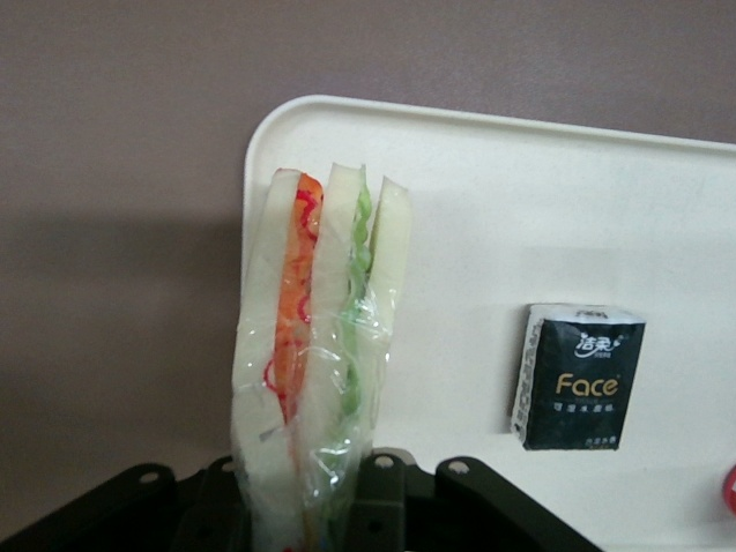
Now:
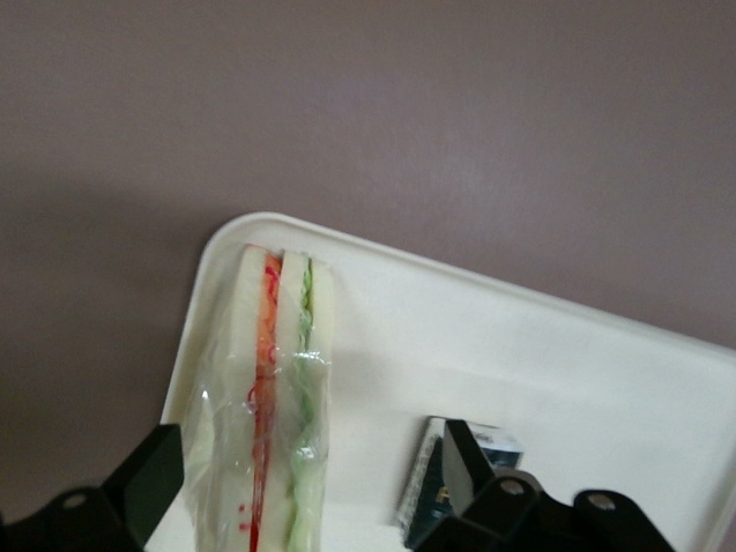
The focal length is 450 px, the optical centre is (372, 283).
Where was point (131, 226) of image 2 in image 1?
[162, 149]
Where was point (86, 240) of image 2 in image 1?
[119, 174]
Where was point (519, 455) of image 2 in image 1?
[642, 326]
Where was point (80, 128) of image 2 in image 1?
[82, 45]
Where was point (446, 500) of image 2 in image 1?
[567, 389]
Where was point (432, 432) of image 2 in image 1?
[535, 320]
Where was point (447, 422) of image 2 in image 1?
on the gripper
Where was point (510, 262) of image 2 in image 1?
[593, 105]
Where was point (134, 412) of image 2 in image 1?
[210, 353]
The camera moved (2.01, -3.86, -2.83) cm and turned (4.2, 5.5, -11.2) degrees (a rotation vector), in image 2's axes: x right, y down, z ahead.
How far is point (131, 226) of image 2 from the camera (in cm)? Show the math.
Match in image 1: (162, 149)
Lens distortion: small
With the camera's turn undone = (162, 149) rotated by (-4.2, -5.5, 11.2) degrees = (141, 135)
Shift in y = 135 - 226 = -91 px
Pixels from centre = 135 - 283 = -148 px
Depth = (focal length * move down - pixels from centre * move ahead) / shift = (450 * (-3.86) - (-148) * (-2.83)) / (-91) = (-1737 - 418.84) / (-91) = -2155.84 / (-91) = 23.7 cm
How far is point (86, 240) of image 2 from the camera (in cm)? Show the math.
Match in image 1: (119, 174)
Lens distortion: small
With the camera's turn undone = (119, 174) rotated by (-4.2, -5.5, 11.2) degrees = (89, 150)
Shift in y = 150 - 240 = -90 px
Pixels from centre = 150 - 283 = -133 px
Depth = (focal length * move down - pixels from centre * move ahead) / shift = (450 * (-3.86) - (-133) * (-2.83)) / (-90) = (-1737 - 376.39) / (-90) = -2113.39 / (-90) = 23.5 cm
